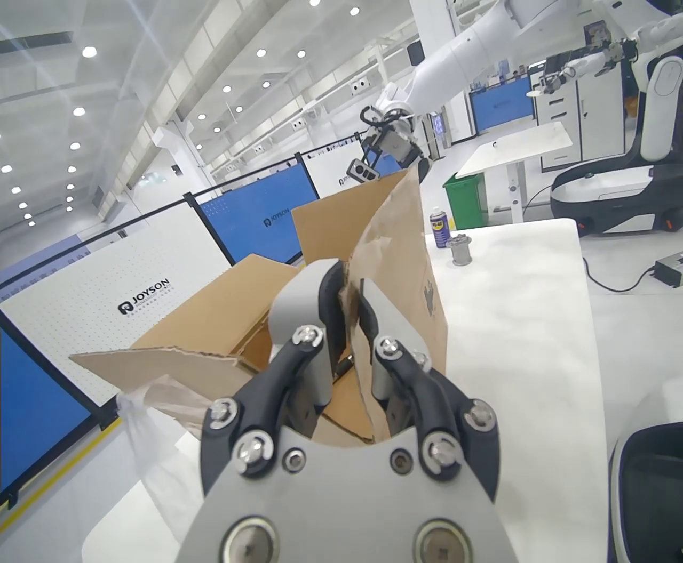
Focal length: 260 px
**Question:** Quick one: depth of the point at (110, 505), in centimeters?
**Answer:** 112.4 centimeters.

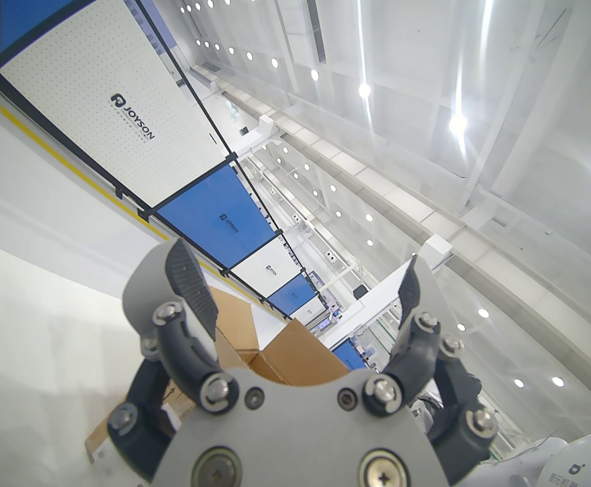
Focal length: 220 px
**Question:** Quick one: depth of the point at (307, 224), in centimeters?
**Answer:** 1041.1 centimeters.

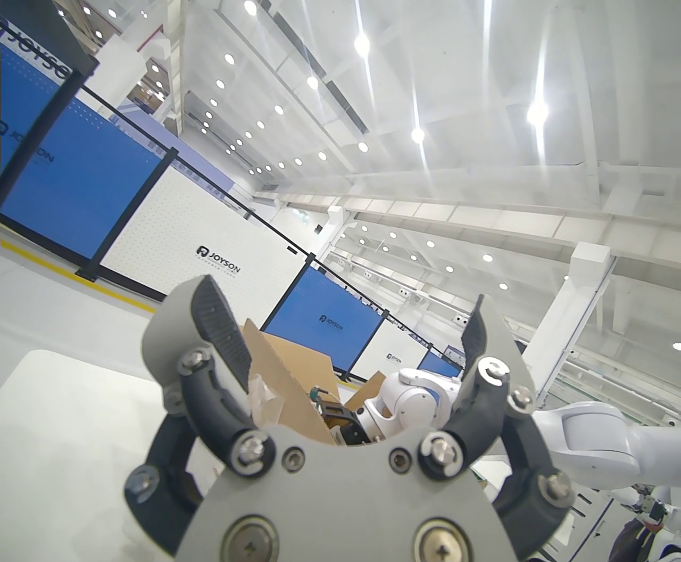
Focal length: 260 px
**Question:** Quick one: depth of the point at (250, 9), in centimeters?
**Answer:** 722.5 centimeters.

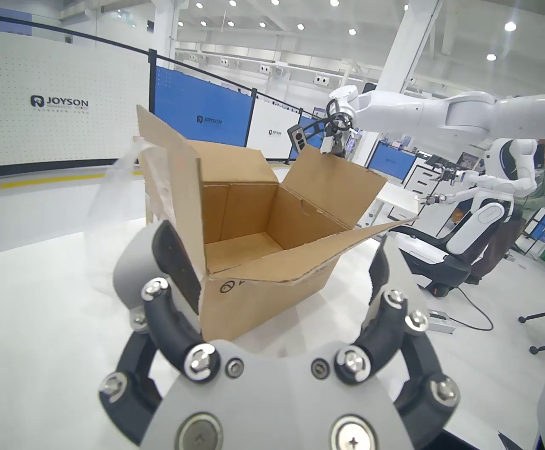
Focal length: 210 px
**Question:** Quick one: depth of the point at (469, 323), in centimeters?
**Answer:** 153.6 centimeters.

